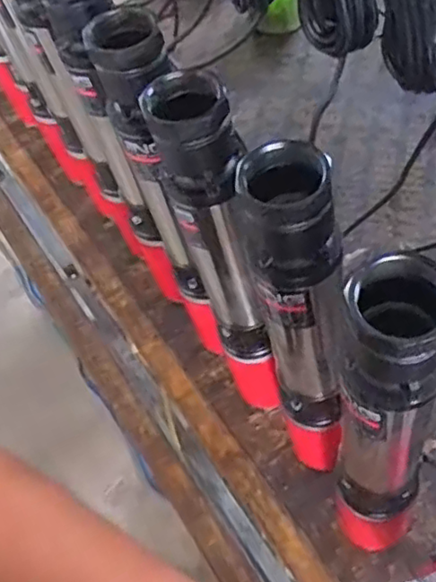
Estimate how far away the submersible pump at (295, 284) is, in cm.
51.5
